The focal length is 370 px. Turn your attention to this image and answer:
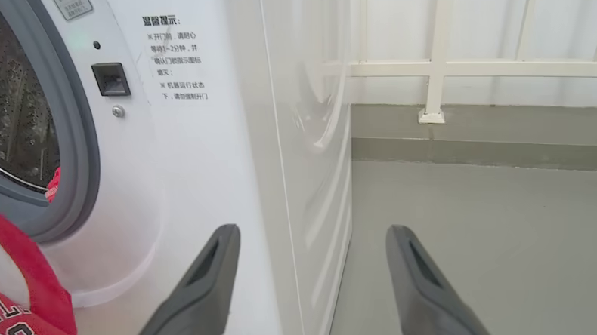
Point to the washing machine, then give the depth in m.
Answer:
(211, 152), 0.242 m

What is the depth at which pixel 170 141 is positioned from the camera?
0.805 feet

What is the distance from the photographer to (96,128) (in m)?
0.283

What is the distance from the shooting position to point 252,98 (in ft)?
0.781

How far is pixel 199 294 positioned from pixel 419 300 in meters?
0.049

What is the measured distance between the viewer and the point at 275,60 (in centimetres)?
27.3

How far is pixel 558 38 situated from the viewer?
1.087m

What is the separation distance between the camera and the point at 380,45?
122.0cm

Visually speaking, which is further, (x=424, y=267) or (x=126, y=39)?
(x=126, y=39)

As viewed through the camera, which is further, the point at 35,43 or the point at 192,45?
the point at 35,43

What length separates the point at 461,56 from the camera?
1.185 metres

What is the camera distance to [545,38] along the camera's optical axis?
3.593 feet

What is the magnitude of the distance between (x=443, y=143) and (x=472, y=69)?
24.0 centimetres

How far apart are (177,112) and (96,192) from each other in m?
0.145

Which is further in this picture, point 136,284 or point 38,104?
point 38,104

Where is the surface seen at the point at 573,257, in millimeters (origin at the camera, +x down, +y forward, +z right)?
(179, 708, 546)

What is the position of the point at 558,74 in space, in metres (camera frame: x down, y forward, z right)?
(-0.258, 1.036, 0.718)

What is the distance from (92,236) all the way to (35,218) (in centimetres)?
6.8
